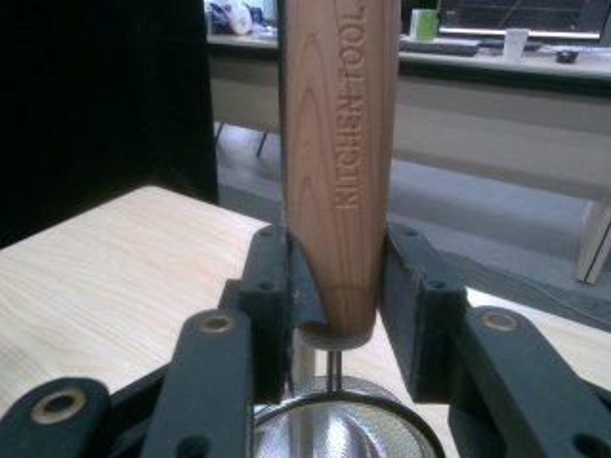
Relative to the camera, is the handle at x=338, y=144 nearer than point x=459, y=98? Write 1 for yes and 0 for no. 1
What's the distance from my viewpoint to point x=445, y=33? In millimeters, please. around 1558 mm
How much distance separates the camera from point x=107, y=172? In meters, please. around 1.194 m
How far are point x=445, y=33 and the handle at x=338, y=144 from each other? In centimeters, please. around 171.9 cm
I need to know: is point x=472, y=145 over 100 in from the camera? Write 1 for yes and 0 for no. 0
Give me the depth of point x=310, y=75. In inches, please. around 3.2 in
